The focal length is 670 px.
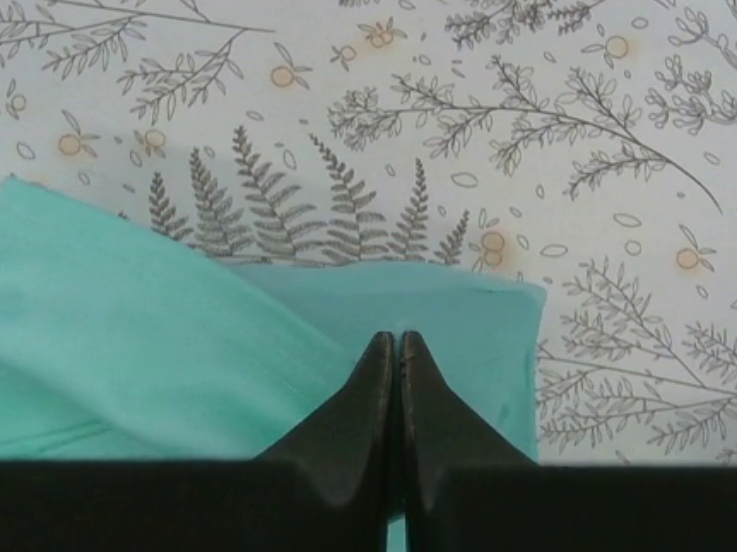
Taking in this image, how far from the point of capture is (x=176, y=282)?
8.24 inches

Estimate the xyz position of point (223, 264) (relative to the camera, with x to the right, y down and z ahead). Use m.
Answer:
(-0.057, -0.005, 0.267)

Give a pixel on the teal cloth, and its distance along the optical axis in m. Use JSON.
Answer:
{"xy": [113, 323], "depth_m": 0.212}

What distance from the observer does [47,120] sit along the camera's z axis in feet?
0.88

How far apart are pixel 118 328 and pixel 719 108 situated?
0.24m

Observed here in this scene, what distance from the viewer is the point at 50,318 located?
0.21 metres

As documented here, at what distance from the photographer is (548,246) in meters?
0.26

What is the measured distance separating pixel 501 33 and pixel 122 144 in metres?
0.16

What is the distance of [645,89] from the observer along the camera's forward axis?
26.2 centimetres

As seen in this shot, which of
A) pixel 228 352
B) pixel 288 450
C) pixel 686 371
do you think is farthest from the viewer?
pixel 686 371

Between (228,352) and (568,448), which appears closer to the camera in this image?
(228,352)

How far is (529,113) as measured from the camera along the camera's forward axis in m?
0.26

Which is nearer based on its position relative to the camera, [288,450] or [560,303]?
[288,450]

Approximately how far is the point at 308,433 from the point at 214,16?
0.22m

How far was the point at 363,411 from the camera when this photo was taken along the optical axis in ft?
0.32

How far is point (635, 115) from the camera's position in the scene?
262 millimetres

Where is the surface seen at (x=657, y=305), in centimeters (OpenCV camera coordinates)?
(11.5, 1.2, 26.1)

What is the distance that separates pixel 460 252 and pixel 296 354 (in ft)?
0.29
